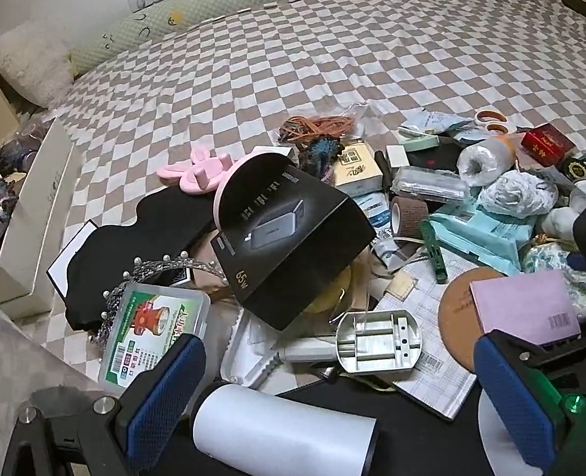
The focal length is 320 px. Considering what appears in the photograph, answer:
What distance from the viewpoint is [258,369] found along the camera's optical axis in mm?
248

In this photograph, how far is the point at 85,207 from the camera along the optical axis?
432 mm

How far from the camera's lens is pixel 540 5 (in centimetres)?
64.0

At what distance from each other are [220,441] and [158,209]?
0.25m

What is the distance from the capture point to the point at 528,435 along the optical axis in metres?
0.06

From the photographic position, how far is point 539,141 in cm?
29.5

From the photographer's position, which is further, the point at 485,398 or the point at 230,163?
the point at 230,163

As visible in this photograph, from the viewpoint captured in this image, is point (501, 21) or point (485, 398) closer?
point (485, 398)

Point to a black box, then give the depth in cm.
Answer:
[288,241], 20.8 cm

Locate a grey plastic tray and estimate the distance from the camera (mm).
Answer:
(376, 340), 222 mm

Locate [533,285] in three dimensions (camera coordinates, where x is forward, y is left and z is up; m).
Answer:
(0.209, -0.197, -0.040)

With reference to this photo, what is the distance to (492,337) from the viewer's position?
0.307 feet

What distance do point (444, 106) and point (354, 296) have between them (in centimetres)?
34.8

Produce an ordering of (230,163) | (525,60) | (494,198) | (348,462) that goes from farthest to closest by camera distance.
(525,60) → (230,163) → (494,198) → (348,462)

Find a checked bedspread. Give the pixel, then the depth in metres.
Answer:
(367, 43), 0.553 metres

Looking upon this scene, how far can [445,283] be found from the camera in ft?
0.81

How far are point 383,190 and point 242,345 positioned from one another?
21.4 centimetres

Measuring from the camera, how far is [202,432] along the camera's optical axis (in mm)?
184

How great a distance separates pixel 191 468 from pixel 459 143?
0.44 metres

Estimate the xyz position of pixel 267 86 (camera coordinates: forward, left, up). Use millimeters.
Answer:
(506, 50, 258)
